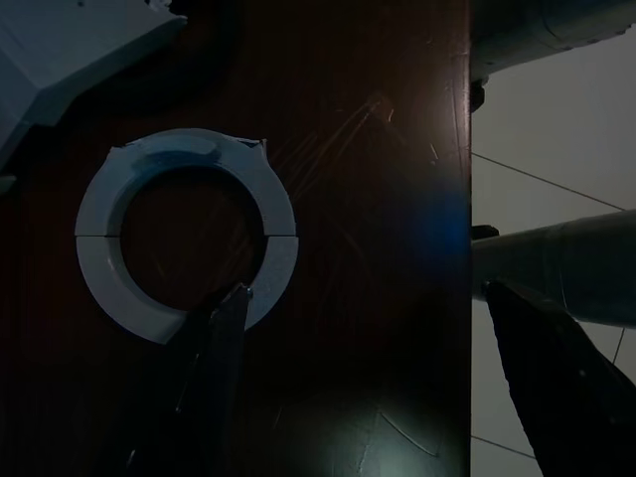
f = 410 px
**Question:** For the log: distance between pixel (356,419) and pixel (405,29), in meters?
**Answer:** about 0.122m

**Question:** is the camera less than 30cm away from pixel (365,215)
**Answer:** yep

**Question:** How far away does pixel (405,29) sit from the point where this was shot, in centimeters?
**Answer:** about 13.1cm

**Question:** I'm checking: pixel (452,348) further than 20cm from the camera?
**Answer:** nope

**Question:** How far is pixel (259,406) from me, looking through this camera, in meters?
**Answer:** about 0.112m

